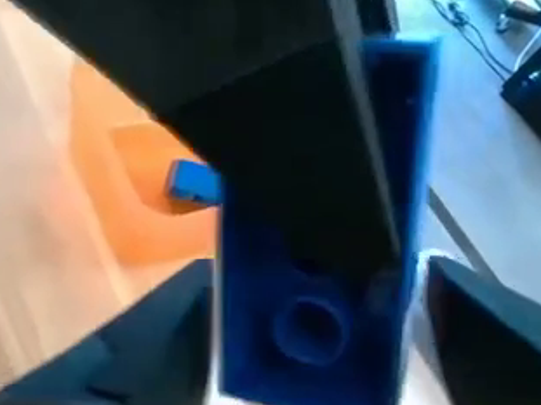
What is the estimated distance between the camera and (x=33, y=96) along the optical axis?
376 mm

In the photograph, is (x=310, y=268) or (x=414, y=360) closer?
(x=310, y=268)

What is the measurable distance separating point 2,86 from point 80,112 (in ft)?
0.250

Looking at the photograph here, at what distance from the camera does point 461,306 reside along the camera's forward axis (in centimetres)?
8.8

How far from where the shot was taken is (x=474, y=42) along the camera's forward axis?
300.7cm

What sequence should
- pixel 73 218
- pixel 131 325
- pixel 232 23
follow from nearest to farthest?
pixel 232 23
pixel 131 325
pixel 73 218

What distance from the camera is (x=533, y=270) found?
6.588ft

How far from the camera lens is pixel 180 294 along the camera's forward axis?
0.293 feet

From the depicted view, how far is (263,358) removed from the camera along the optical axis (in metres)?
0.102

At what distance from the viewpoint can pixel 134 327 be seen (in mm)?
77

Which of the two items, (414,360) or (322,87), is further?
(414,360)

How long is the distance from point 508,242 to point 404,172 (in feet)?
7.038

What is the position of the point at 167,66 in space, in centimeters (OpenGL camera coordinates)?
(-1.1, 1.5, -6.0)

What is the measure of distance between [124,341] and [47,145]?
0.315 meters

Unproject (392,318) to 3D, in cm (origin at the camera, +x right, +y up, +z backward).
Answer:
(2.0, -1.9, -9.3)

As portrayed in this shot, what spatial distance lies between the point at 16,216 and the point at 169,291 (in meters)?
0.264

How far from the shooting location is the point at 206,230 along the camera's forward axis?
327 mm

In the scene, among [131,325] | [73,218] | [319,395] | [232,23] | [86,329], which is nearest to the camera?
[232,23]

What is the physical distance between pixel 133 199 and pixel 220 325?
21.0 cm

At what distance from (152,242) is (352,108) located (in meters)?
0.265

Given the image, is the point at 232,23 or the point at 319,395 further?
the point at 319,395

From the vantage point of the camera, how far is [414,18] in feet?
9.418

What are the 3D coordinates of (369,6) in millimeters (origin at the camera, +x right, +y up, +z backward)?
(19, 37, -104)
